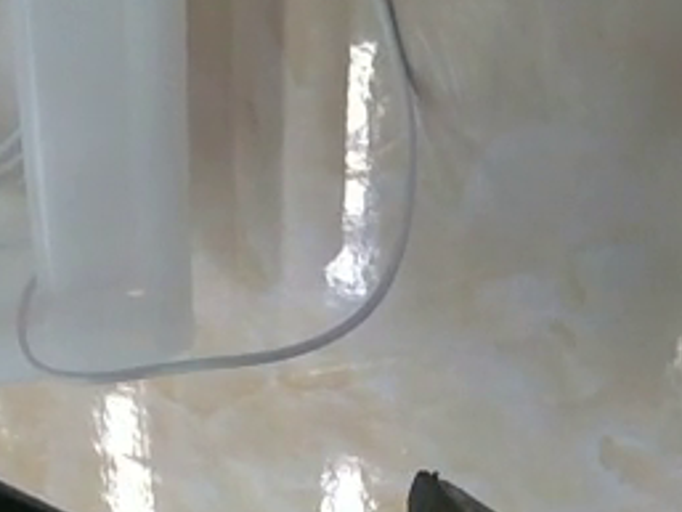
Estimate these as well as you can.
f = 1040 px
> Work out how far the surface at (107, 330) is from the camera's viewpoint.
~7.4 inches
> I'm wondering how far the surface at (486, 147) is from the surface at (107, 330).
~2.9 inches
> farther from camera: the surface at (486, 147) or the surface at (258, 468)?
The surface at (258, 468)
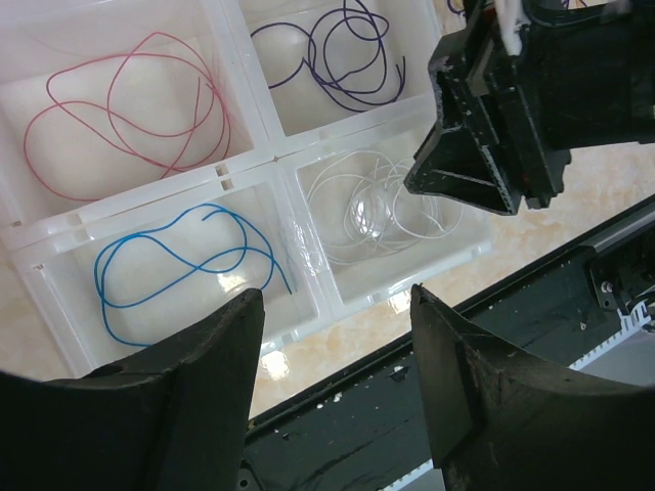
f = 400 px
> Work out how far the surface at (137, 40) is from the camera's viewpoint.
~11.3 inches
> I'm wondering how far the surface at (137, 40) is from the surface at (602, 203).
~19.4 inches
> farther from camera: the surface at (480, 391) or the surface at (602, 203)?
The surface at (602, 203)
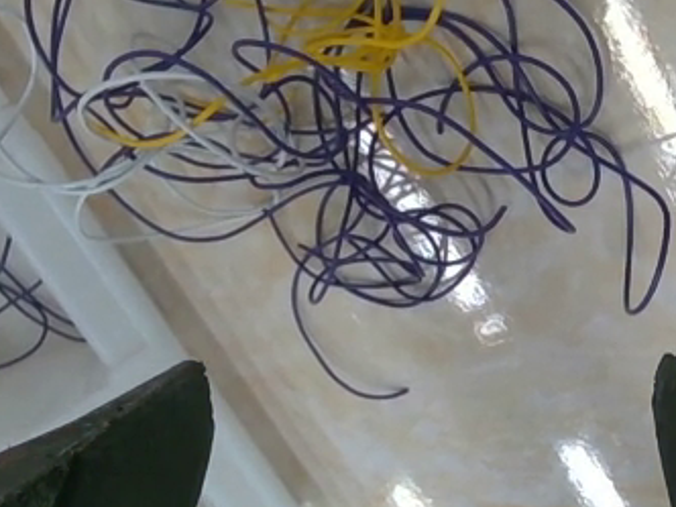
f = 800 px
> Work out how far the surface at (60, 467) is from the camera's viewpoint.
~3.8 inches
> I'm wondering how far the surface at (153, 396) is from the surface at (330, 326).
~8.6 inches
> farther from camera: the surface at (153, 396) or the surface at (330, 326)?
The surface at (330, 326)
